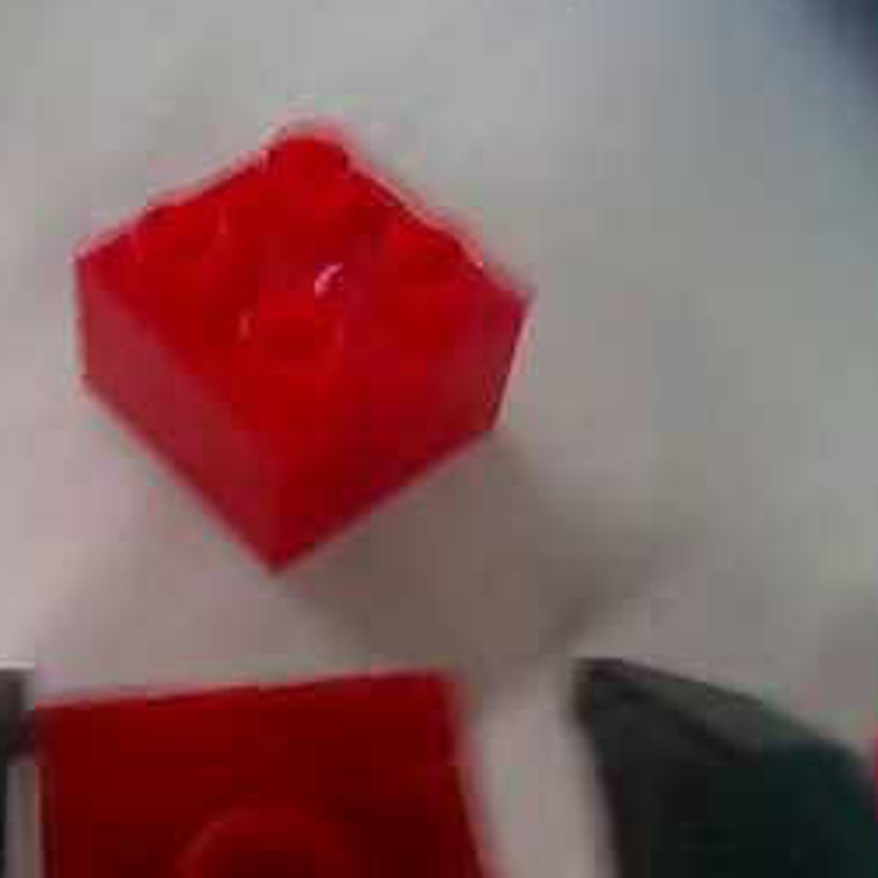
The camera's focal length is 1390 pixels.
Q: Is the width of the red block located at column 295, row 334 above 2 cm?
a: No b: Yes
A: b: Yes
